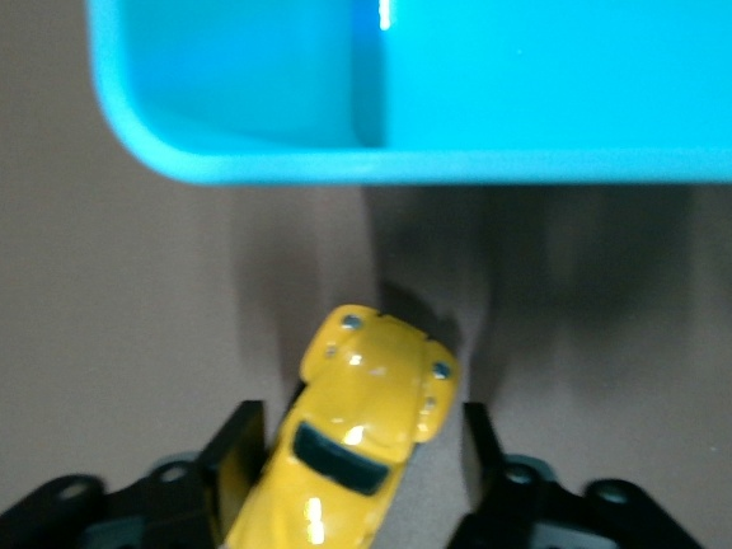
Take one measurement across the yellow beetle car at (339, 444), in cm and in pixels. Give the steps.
True size ~ 3.8 cm
Endpoints: (283, 421), (404, 472)
Size in pixels = sqrt((404 - 283)**2 + (472 - 421)**2) = 131 px
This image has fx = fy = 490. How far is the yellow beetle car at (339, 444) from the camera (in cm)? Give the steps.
Depth = focal length * true size / size in pixels = 490 * 3.8 / 131 = 14.2 cm
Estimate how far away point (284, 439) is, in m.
0.142
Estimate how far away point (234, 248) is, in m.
0.173
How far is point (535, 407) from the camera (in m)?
0.165
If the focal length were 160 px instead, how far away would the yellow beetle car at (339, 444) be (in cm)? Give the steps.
Depth = focal length * true size / size in pixels = 160 * 3.8 / 131 = 4.6 cm
